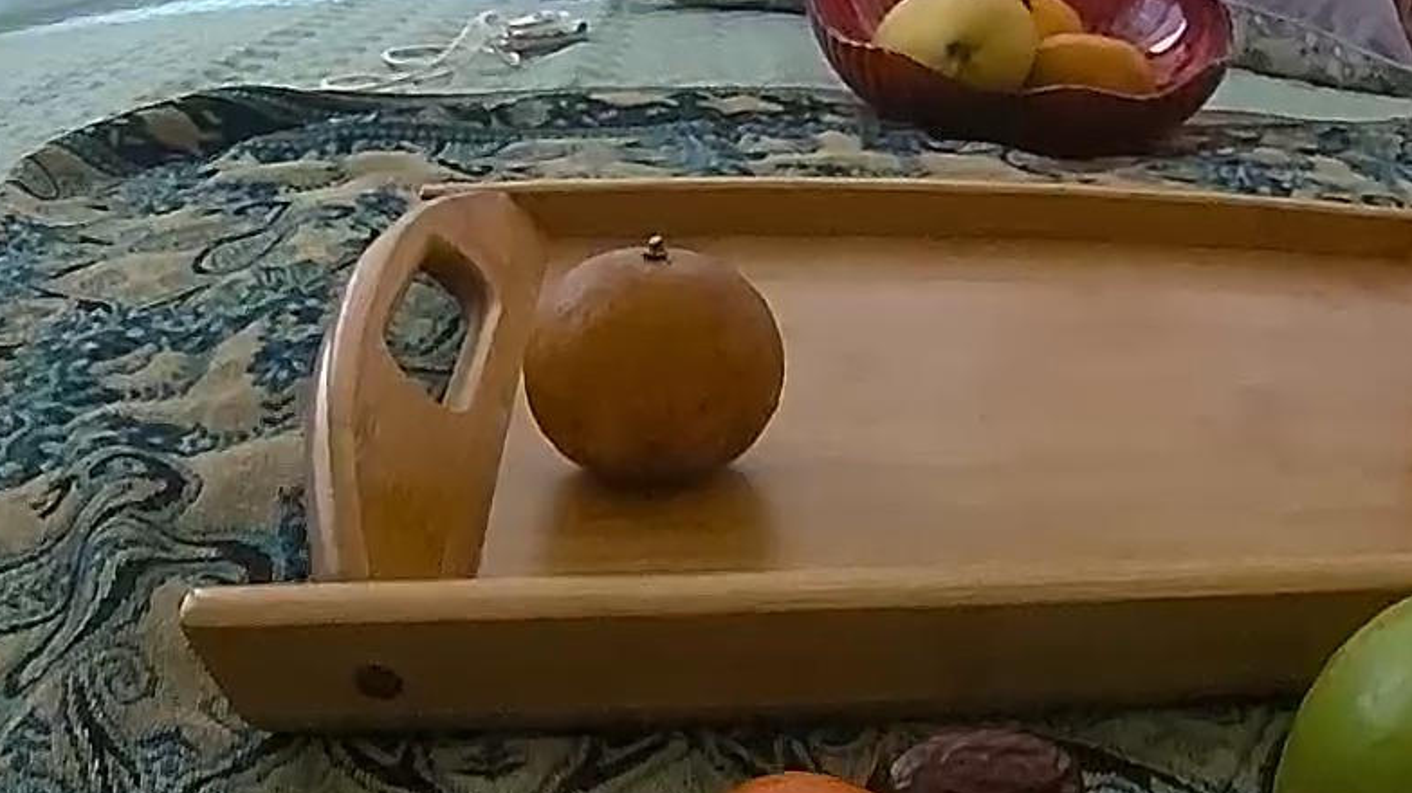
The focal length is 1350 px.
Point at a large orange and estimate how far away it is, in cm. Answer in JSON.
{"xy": [655, 363], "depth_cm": 24.9}
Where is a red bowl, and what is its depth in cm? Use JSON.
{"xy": [1025, 44], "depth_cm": 59.6}
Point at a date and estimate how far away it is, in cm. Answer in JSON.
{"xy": [989, 792], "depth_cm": 17.8}
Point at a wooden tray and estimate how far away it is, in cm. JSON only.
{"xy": [1025, 629], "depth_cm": 20.9}
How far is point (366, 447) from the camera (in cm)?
23.3
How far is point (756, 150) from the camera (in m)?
0.542
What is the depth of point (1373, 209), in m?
0.444
